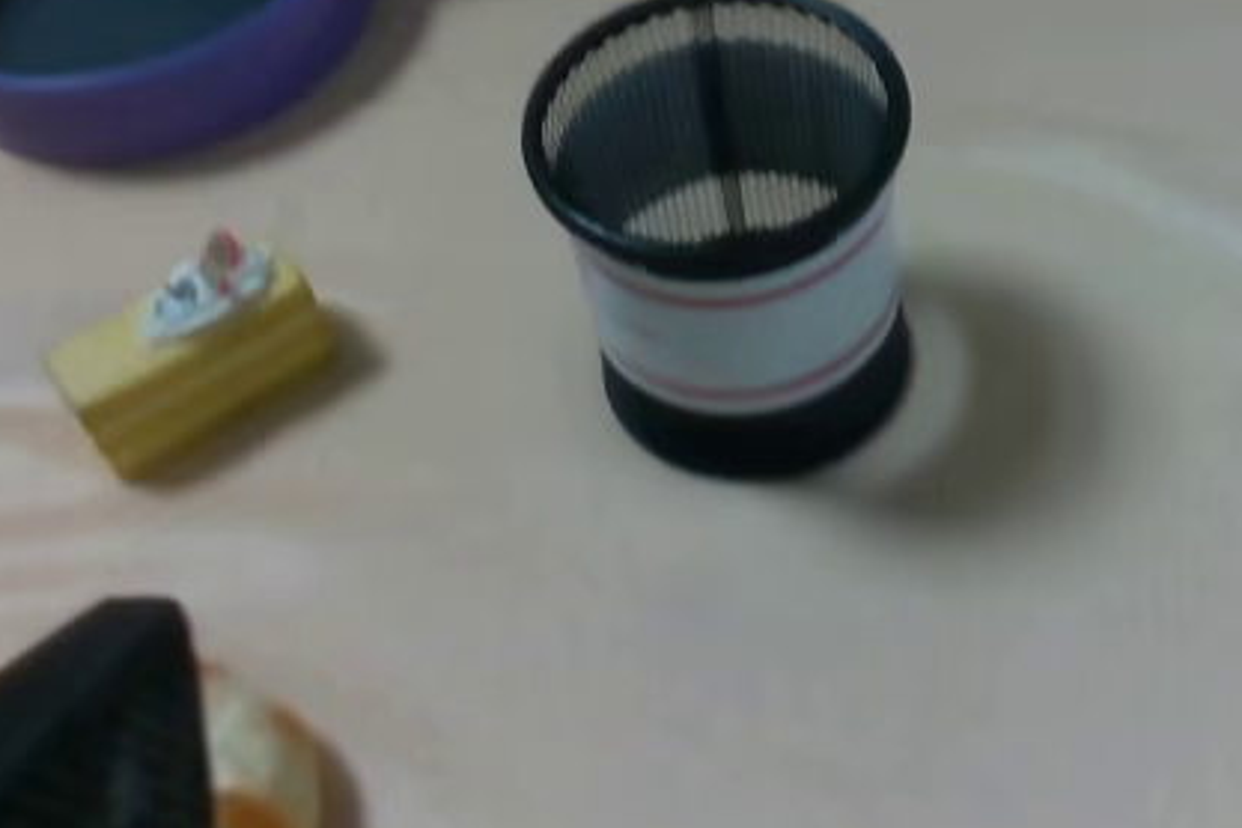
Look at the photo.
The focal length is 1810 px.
How wide is the little yellow cake slice seen at [230, 332], so I know how far to open the claw? [centimeters] Just the number.
3.9
What distance is the little yellow cake slice seen at [230, 332] from the camera at? [centimeters] Just the number.
46.7
